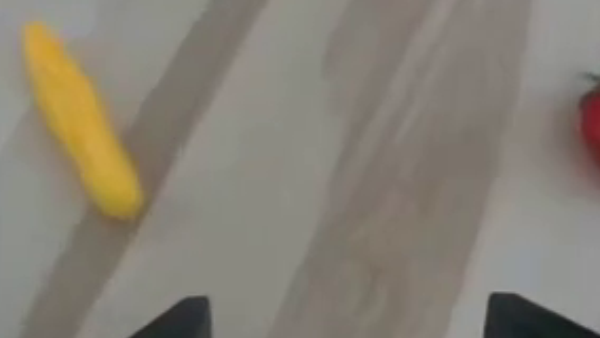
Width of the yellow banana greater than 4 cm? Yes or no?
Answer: no
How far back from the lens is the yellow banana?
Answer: about 18.7 cm
